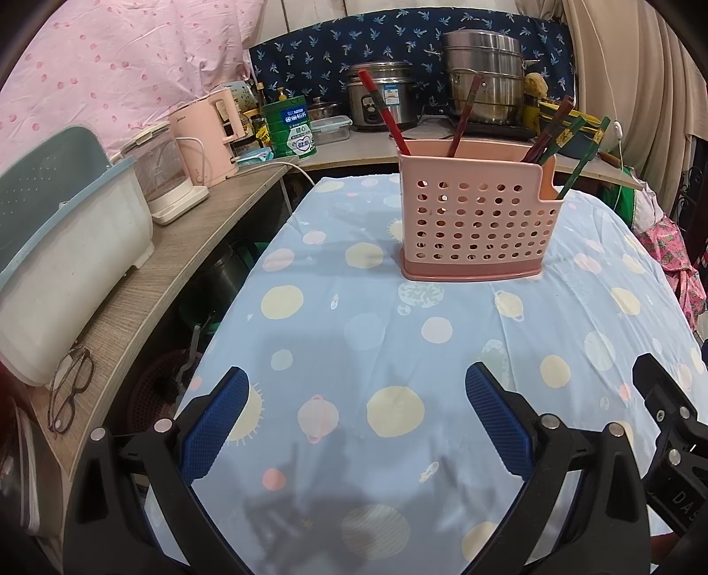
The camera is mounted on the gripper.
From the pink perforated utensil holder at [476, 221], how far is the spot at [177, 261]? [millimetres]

approx 400 mm

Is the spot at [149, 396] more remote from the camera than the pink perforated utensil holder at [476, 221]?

yep

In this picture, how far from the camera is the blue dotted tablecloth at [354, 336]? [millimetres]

The depth is 261 mm.

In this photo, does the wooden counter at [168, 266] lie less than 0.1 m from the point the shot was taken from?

nope

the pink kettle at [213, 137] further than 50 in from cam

nope

